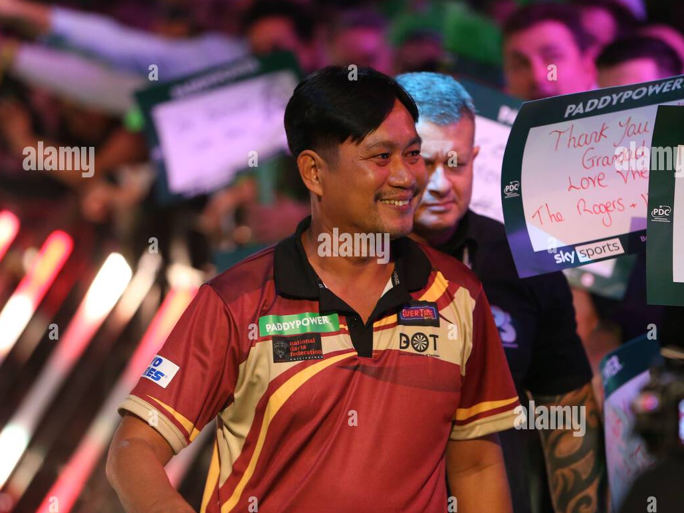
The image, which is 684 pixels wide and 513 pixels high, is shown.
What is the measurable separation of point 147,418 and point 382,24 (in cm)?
408

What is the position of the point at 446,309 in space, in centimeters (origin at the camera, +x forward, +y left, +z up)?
(287, -27, -14)

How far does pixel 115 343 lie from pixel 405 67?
2.73 m

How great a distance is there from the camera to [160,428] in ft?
8.62

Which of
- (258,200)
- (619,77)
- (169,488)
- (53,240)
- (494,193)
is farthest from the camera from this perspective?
(53,240)

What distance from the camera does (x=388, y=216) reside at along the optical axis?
283cm

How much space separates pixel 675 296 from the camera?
319 cm

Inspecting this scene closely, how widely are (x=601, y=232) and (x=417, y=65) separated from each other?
7.06 feet

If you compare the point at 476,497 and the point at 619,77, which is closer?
the point at 476,497

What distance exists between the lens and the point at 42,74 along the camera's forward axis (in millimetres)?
6402

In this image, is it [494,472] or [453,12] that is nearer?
[494,472]

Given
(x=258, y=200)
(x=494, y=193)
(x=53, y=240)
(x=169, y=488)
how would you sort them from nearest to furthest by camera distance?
(x=169, y=488) → (x=494, y=193) → (x=258, y=200) → (x=53, y=240)

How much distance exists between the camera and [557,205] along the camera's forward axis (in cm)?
335

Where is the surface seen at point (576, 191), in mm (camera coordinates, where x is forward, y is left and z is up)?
(3358, -710, 196)

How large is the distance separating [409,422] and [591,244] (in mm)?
973

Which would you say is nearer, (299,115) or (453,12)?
(299,115)

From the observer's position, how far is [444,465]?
9.26ft

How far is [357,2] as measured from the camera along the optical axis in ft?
22.8

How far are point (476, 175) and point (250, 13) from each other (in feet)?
9.06

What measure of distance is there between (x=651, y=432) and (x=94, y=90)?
4944mm

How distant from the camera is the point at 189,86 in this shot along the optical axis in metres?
4.83

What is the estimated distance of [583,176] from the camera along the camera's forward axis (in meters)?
3.36

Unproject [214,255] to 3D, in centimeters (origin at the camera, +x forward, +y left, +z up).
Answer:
(507, 58, 0)
